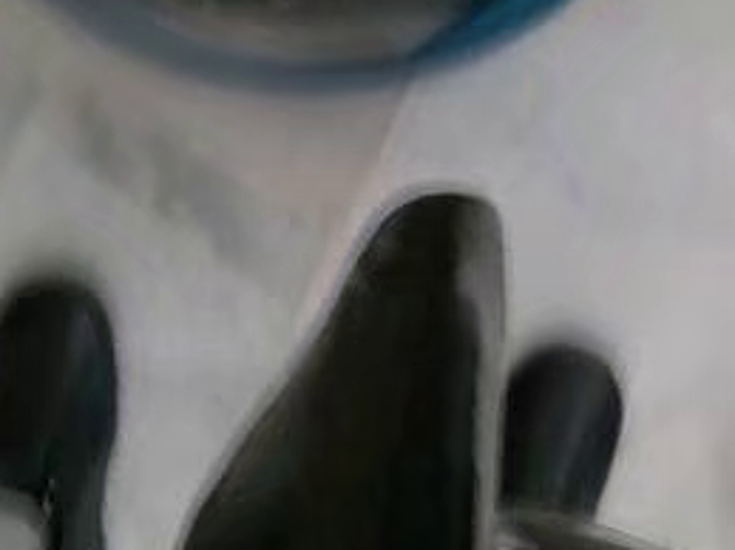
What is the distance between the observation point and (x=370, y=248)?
85 mm

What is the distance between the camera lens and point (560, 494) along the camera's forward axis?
0.61 metres

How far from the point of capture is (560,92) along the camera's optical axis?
63.9 cm

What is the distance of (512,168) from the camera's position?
2.116ft

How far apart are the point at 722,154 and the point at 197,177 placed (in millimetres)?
301

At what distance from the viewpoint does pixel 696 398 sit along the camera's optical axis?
632mm

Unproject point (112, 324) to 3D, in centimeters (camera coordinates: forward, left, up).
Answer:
(68.2, 14.7, -2.6)

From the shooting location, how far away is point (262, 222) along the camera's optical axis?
26.32 inches

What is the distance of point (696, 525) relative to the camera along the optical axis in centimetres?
63.2

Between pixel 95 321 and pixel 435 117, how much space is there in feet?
0.73

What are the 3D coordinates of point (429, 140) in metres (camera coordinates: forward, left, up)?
(0.652, -0.035, 0.078)

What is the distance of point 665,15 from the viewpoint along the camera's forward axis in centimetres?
62.7

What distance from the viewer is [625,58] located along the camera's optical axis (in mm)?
632

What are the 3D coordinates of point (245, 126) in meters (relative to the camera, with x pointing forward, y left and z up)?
(0.668, 0.071, 0.088)

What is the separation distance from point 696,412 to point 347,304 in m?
0.59
